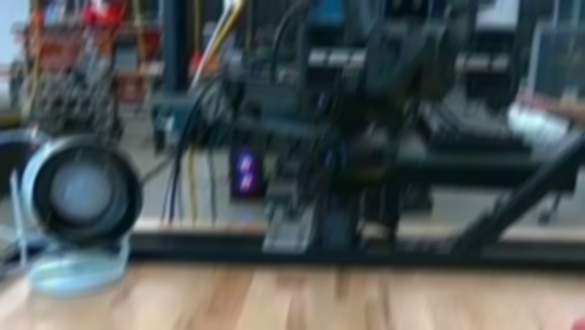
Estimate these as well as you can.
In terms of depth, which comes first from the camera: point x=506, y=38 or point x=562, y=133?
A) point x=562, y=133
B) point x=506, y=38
B
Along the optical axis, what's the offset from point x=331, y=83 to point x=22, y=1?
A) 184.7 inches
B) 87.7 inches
A
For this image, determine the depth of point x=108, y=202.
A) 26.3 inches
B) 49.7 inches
A
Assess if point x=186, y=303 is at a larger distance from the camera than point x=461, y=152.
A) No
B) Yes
A
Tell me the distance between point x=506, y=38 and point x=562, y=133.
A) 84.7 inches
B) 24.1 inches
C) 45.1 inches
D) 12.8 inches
B
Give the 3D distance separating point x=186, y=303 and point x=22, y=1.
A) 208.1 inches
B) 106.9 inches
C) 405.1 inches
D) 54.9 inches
A
